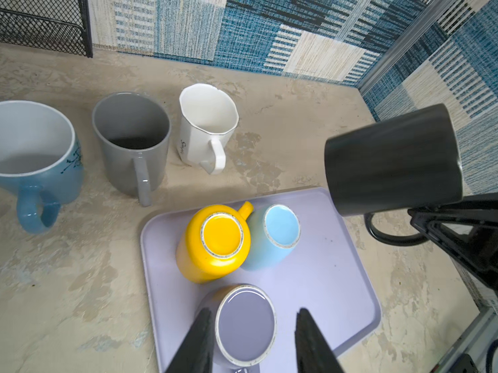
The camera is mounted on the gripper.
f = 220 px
If the gripper stays where it is, which is farther from its fingertips, the white mug @ [209, 110] or the yellow mug @ [213, 248]?

white mug

With the gripper camera fixed, should the blue patterned mug @ [17, 142] be shifted right or left to centre it horizontally?

right

Going by the photo, to move the lilac tray @ [318, 280] to where the yellow mug @ [213, 248] is, would you go right or left?

left

Judging by the image, which way, down or up, should the yellow mug @ [213, 248] go to reach the blue patterned mug @ [17, 142]?

up

For reaching the blue patterned mug @ [17, 142], does the lilac tray @ [318, 280] go up or down in the picture?

up

Is the lilac tray @ [318, 280] a place that the blue patterned mug @ [17, 142] reaches by moving closer to the camera or farther from the camera?

farther

